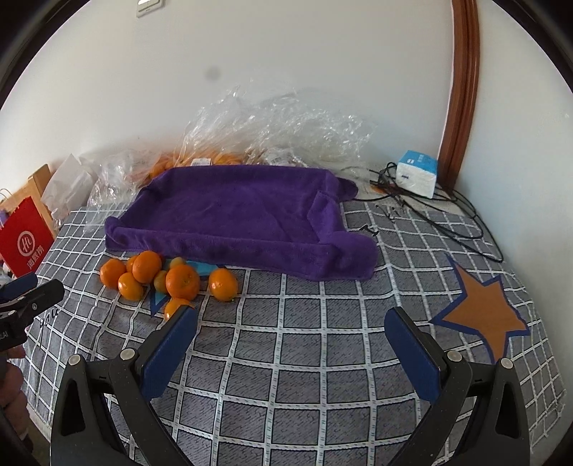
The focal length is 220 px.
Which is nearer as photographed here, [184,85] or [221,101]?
[221,101]

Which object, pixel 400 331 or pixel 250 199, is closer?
pixel 400 331

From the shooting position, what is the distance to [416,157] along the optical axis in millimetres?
411

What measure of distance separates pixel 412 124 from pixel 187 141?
0.562 meters

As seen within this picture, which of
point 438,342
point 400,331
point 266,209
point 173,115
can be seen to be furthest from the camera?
point 173,115

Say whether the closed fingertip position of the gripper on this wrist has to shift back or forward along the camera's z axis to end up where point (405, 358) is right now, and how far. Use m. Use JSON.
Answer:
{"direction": "back", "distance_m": 0.049}

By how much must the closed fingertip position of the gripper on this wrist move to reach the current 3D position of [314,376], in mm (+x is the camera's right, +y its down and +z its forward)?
(20, 78, 38)

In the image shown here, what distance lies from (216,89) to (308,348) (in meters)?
0.549

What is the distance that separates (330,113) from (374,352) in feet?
1.377

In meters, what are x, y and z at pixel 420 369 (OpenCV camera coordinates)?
(0.052, 0.050, 0.067)

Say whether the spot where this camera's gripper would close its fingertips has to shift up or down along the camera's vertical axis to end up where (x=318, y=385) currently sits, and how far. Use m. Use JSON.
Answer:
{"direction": "down", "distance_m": 0.084}

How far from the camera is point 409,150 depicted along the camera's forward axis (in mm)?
477

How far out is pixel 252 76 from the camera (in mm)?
392

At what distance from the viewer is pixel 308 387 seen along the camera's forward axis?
15.9 centimetres

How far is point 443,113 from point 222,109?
56.4cm

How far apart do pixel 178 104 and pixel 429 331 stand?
2.171 ft

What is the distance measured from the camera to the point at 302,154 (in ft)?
1.358

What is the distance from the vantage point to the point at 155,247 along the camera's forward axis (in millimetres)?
259

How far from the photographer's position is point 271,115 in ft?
1.410

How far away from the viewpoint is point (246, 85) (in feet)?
1.335

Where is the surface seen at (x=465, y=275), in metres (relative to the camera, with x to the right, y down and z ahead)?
(0.247, 0.043, 0.239)

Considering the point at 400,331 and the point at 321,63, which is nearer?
the point at 400,331

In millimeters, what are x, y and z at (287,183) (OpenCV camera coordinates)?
(-7, -110, 389)

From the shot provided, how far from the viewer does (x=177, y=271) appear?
0.211 metres

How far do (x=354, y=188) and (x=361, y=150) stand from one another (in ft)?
0.422

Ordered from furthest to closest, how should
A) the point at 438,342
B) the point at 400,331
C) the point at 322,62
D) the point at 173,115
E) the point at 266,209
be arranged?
the point at 173,115, the point at 322,62, the point at 266,209, the point at 438,342, the point at 400,331

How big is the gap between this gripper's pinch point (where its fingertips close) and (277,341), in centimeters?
8.5
